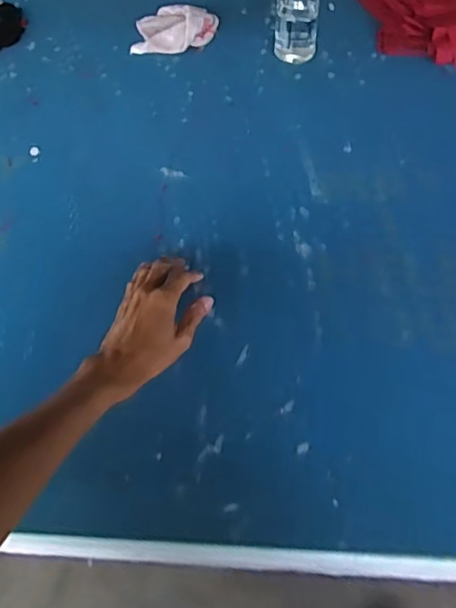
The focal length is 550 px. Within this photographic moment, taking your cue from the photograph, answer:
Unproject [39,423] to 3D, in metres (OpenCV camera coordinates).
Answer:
(-0.162, 0.093, 0.506)

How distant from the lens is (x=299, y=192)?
749 millimetres

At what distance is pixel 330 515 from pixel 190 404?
0.17 meters

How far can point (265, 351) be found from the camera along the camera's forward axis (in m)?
0.67

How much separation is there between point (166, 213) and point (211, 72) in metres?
0.29

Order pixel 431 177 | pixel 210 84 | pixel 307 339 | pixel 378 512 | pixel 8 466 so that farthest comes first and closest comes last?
pixel 210 84 → pixel 431 177 → pixel 307 339 → pixel 378 512 → pixel 8 466

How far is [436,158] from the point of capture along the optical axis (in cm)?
75.8

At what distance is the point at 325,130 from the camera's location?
0.79m

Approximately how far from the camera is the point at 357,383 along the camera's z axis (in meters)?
0.65

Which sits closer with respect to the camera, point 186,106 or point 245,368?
point 245,368

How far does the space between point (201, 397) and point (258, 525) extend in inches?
5.10

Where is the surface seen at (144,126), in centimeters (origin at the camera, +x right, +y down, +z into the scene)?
(-13.0, -27.9, 81.0)

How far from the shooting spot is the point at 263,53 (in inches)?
34.12

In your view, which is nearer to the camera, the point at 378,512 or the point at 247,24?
the point at 378,512

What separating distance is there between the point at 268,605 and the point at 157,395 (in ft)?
2.94

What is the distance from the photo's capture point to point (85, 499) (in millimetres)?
593

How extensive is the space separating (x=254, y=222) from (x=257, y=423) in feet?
0.82

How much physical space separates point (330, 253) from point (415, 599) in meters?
0.95

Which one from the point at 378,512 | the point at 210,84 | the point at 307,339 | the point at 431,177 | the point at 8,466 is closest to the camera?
the point at 8,466

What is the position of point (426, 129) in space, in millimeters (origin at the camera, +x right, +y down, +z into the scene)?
(293, -259, 777)

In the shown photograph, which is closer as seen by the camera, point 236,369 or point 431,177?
point 236,369

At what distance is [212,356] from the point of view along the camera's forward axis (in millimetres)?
663

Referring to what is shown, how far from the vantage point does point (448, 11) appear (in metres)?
0.80
